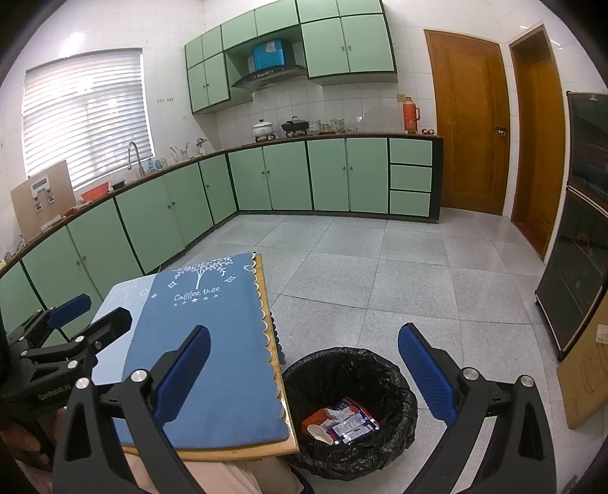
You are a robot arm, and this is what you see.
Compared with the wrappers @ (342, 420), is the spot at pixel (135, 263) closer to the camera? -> No
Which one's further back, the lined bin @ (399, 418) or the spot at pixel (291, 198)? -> The spot at pixel (291, 198)
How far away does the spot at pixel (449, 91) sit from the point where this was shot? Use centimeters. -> 152.5 centimeters
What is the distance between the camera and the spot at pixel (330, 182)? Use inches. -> 80.3 inches
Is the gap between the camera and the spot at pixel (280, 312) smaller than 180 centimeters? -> Yes
